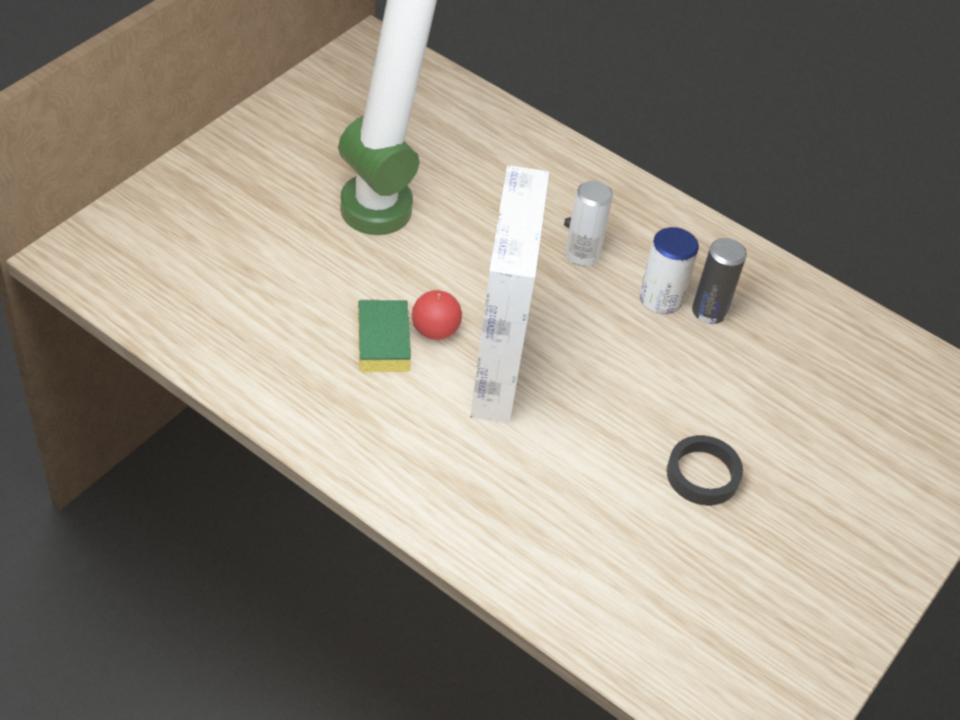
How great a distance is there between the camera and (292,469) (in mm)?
1868

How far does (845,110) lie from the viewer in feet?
11.299

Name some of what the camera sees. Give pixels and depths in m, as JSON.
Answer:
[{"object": "can", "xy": [588, 223], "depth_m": 2.075}]

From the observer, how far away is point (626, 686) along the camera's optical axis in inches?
67.26

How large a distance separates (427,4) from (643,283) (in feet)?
1.678

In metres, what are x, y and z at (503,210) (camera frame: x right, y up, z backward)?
(0.029, 0.187, -1.790)

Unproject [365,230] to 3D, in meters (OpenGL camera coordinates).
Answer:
(-0.172, 0.194, -2.142)

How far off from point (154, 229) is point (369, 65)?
0.512 m

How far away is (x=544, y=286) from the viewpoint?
211.6 centimetres

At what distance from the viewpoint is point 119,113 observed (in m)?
2.085

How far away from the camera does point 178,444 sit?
8.673 feet

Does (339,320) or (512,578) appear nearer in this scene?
(512,578)

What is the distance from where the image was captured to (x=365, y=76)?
238.8cm

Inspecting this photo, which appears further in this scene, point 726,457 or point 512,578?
point 726,457

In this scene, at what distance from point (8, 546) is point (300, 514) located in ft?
1.655

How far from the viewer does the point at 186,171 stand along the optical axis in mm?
2205

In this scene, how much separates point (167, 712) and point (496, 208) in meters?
0.966

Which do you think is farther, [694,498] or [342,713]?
[342,713]
